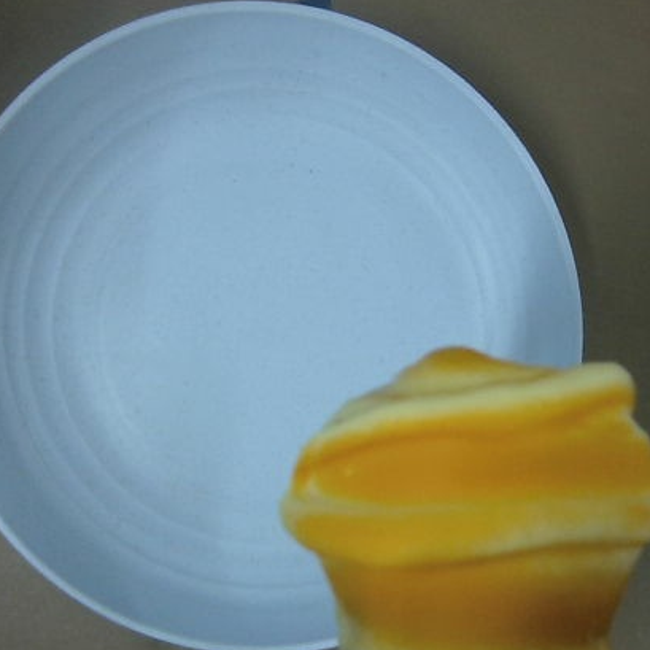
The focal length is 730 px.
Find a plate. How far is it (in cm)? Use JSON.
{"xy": [245, 204], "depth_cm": 24.2}
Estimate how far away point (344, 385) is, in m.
0.25
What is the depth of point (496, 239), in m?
0.24
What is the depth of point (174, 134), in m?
0.24
